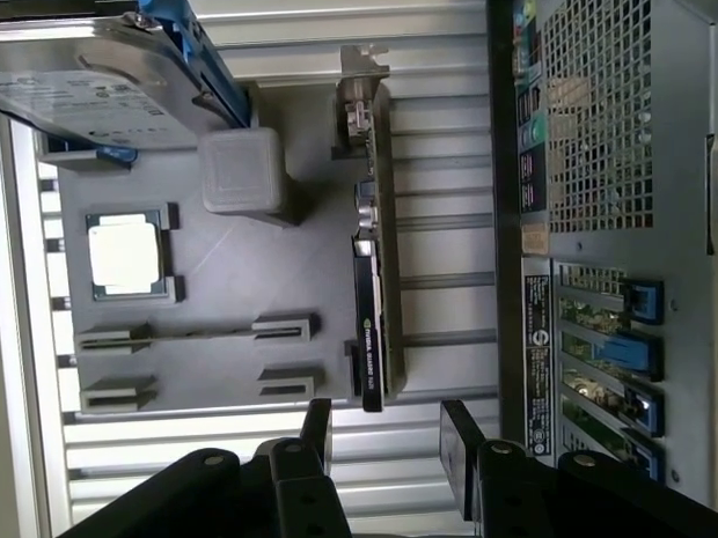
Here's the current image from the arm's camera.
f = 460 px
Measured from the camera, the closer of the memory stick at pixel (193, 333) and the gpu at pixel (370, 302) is the gpu.
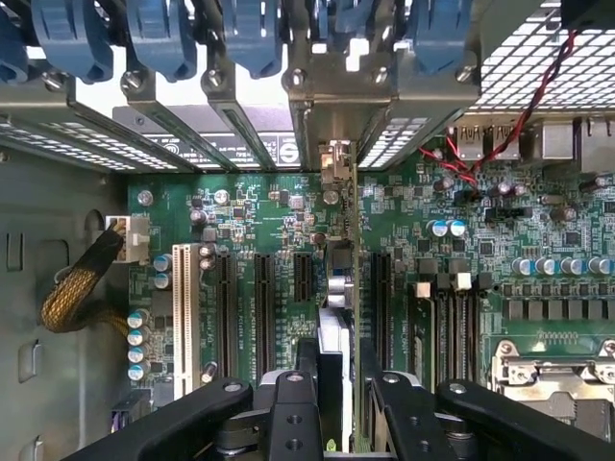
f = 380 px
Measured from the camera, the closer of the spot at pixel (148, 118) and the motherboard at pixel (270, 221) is the spot at pixel (148, 118).
